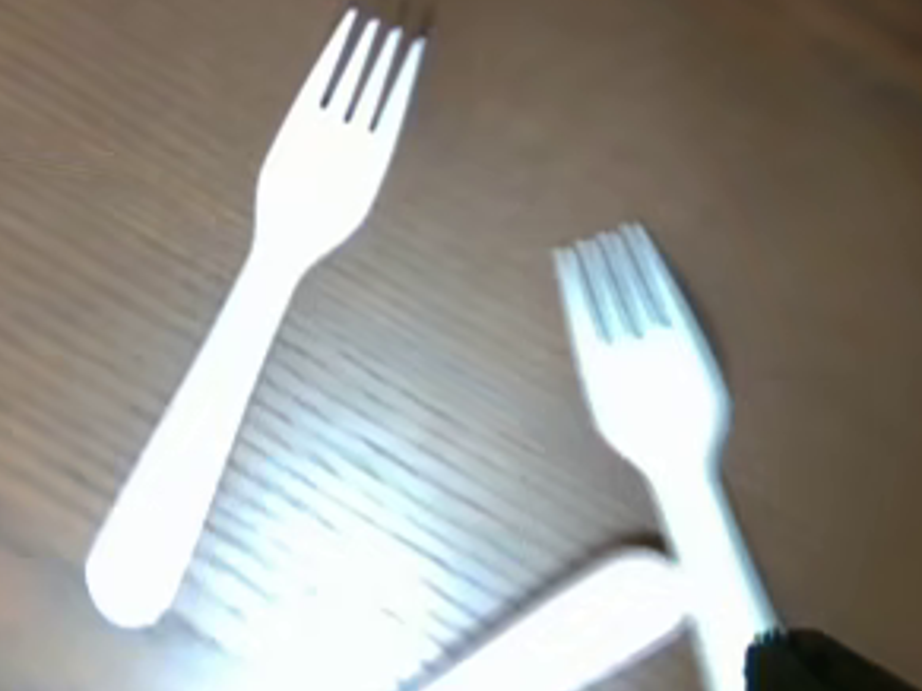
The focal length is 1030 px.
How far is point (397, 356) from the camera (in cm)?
24.3
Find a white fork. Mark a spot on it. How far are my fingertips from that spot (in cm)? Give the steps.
Where the fingertips would meet: pixel (314, 683), depth ≈ 9.5 cm
White fork: pixel (340, 128), depth ≈ 23.4 cm
Forward = object depth - fingertip depth = 23.4 - 9.5 = 13.9 cm
Right of the fingertips ≈ 0.4 cm
Down from the fingertips ≈ -7.7 cm
Total distance = √(forward² + right² + down²) = √(13.9² + 0.4² + (-7.7)²) = 15.9 cm
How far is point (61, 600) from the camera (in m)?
0.27
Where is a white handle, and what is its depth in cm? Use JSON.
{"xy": [144, 543], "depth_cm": 26.2}
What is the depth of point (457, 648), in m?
0.26
